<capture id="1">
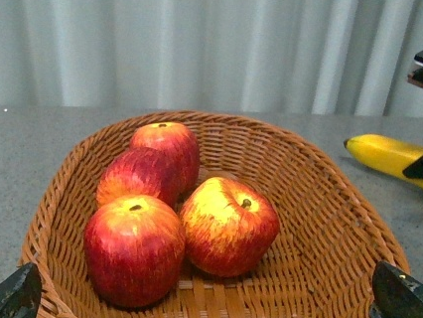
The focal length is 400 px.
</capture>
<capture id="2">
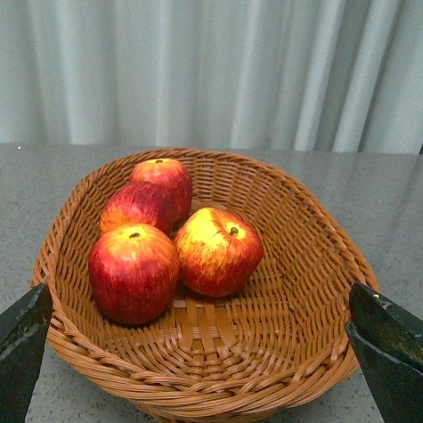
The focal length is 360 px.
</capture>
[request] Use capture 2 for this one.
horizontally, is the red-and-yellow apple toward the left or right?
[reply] left
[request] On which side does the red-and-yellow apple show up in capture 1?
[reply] left
